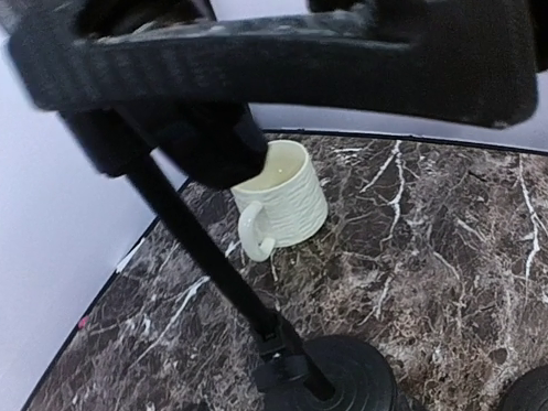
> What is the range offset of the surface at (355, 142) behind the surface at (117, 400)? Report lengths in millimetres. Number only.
195
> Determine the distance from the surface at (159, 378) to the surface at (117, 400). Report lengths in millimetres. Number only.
57
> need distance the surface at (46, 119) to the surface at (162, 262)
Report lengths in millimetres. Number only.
238
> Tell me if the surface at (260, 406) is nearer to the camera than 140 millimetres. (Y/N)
N
